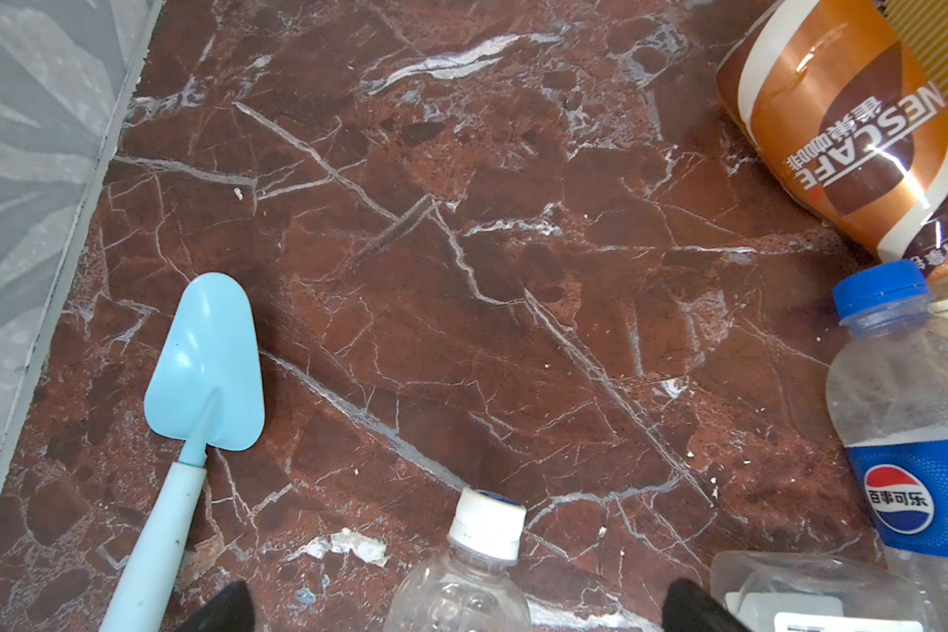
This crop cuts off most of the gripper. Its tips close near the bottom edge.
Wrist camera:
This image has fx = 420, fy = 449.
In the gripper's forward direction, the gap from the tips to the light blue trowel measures 145mm.
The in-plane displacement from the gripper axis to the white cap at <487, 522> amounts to 14mm to the right and 44mm down.
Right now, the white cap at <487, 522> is 82mm from the gripper tips.
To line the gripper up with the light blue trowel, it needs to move 143mm to the left.
